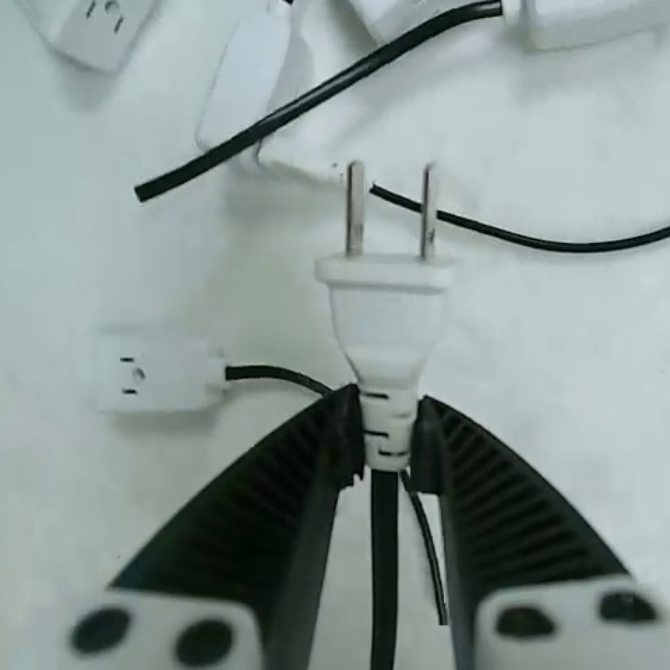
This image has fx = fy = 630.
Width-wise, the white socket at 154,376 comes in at 0.032 metres.
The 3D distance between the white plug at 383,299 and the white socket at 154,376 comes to 0.169 metres.
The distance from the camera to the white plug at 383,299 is 0.119 metres.
